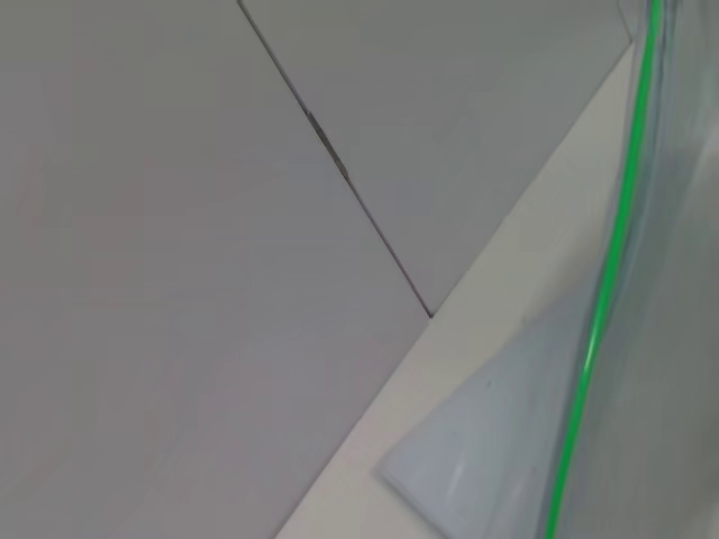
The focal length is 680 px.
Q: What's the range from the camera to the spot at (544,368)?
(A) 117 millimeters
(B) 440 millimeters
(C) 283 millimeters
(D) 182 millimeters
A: B
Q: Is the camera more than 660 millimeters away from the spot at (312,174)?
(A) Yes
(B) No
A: B
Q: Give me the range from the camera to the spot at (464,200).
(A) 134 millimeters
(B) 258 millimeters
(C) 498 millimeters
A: C
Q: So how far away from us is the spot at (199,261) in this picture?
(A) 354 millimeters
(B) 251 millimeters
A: A
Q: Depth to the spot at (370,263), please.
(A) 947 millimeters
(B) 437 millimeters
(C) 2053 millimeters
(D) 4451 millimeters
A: B
